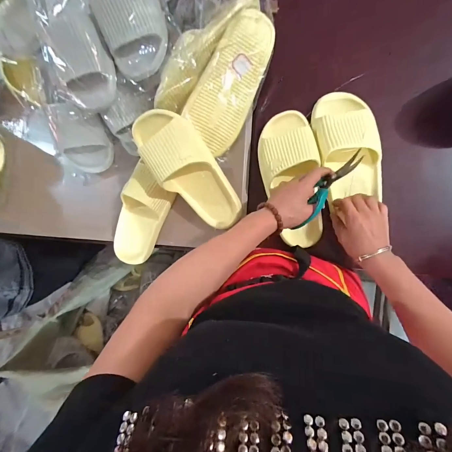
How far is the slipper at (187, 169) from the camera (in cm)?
47.2
